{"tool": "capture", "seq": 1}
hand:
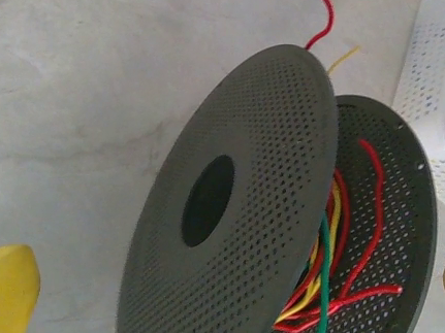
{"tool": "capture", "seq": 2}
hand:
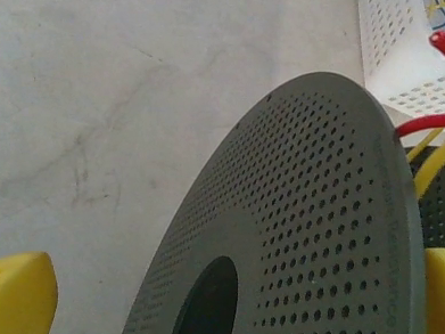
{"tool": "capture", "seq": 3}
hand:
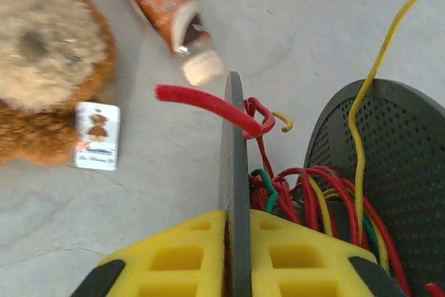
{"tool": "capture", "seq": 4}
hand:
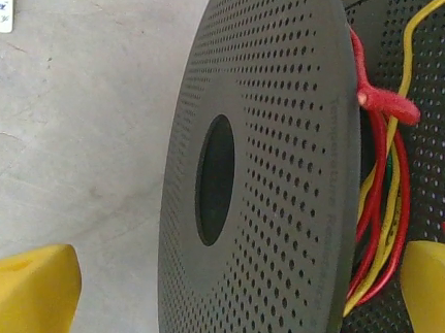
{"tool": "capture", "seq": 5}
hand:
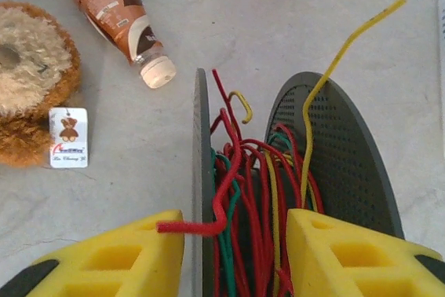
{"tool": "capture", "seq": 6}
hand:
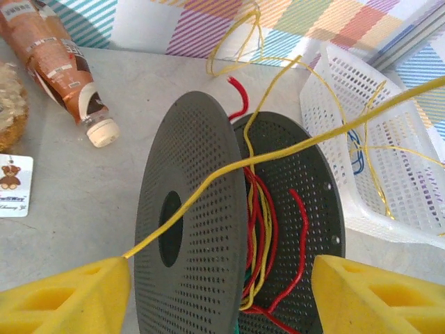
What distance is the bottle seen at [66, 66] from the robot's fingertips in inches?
10.9 in
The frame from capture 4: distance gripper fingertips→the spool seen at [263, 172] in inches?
1.4 in
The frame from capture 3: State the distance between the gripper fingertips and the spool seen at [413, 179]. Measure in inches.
2.9 in
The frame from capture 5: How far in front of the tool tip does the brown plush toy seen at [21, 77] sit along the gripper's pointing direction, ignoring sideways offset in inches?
5.6 in
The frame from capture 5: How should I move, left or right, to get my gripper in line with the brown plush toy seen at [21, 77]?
left
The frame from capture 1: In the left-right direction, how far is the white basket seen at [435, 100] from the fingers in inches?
7.8 in right
